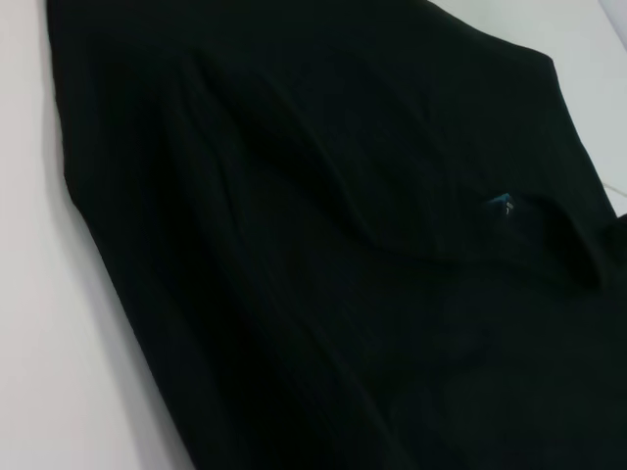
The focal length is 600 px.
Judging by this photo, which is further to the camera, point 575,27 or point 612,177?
point 575,27

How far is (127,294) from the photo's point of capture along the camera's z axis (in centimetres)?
20.3

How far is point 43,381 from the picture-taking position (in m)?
0.17

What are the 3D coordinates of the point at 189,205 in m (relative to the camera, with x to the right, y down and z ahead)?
(-0.046, -0.013, 0.233)

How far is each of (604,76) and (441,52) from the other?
0.42 metres

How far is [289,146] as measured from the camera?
0.29m

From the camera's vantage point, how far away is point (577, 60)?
73.1 centimetres

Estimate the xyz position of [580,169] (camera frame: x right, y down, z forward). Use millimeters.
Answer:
(245, -61, 538)

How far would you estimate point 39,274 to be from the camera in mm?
186

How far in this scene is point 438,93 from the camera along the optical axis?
0.43 metres

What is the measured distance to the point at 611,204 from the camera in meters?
0.56

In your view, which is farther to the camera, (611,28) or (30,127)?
(611,28)

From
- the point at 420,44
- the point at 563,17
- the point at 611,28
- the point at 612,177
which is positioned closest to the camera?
the point at 420,44

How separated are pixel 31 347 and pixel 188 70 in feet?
0.49

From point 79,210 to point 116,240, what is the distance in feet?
0.05

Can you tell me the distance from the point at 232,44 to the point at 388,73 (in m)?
0.13

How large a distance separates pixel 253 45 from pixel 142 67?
8.7cm

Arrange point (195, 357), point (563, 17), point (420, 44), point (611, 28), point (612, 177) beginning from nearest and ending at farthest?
point (195, 357) < point (420, 44) < point (612, 177) < point (563, 17) < point (611, 28)

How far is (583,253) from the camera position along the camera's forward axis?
433 mm

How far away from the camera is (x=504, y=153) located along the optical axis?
45.8cm

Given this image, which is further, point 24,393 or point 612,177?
point 612,177

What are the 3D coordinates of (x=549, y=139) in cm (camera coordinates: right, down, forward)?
(21.0, -8.6, 52.2)

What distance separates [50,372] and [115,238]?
5.4 centimetres
